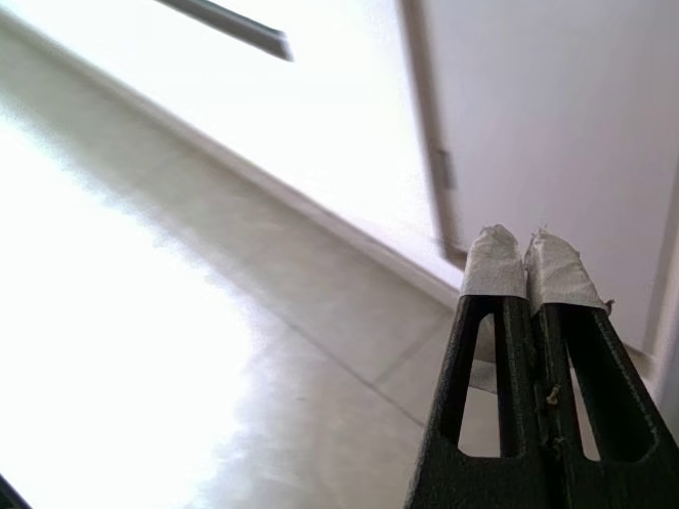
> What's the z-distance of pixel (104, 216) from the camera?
90.1in
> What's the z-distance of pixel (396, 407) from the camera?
60.5in
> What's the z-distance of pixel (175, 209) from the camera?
87.8in
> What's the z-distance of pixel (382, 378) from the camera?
63.1in
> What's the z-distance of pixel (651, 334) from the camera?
43.5in
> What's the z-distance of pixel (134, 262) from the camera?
83.1in
